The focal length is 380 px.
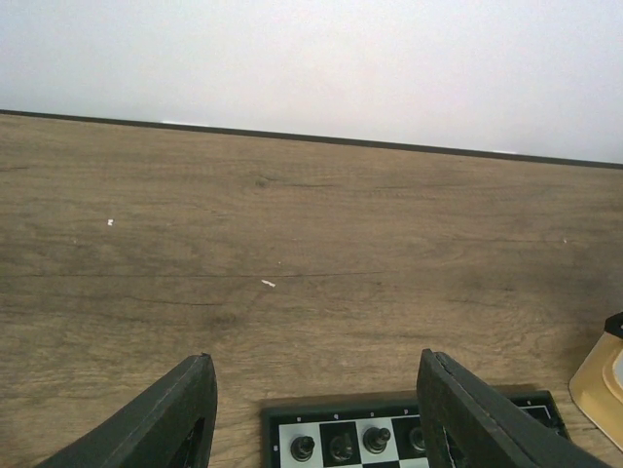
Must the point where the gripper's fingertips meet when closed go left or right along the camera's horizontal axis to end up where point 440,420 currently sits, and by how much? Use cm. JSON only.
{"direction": "right", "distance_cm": 2.6}

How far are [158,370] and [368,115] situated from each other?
0.443 m

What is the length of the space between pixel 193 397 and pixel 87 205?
0.409m

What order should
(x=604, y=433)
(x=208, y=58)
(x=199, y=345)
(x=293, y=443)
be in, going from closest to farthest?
(x=293, y=443), (x=199, y=345), (x=604, y=433), (x=208, y=58)

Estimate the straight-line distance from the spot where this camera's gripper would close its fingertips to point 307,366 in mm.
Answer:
274

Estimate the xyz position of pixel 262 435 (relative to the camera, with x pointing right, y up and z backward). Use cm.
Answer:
(-4.2, -15.6, -29.9)

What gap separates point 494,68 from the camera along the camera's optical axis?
0.535 metres

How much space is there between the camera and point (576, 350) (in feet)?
1.396

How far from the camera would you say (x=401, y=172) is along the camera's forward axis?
55.6cm

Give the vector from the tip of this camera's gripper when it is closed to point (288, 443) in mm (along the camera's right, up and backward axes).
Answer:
(-22, -127, -203)

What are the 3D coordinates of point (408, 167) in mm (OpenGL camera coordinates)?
(138, 104, -566)

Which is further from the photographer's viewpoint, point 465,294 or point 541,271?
point 541,271

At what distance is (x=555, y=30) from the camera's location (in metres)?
0.501

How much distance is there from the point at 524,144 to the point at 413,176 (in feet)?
0.850

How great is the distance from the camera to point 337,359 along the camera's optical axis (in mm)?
365

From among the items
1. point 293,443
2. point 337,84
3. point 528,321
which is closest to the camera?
point 293,443

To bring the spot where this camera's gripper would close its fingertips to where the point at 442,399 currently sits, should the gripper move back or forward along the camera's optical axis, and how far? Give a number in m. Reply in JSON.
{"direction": "back", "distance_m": 0.017}

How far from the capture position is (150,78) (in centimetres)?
48.6

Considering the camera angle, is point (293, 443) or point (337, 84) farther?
point (337, 84)

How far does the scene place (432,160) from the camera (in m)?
0.588

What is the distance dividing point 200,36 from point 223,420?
0.420 m

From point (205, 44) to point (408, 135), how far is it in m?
0.329

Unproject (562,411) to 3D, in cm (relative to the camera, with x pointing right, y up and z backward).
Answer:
(24.7, -17.5, -37.7)

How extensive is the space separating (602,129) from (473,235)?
1.224 ft

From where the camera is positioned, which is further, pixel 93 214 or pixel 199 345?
pixel 93 214

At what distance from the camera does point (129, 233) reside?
403 millimetres

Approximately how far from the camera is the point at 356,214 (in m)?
0.487
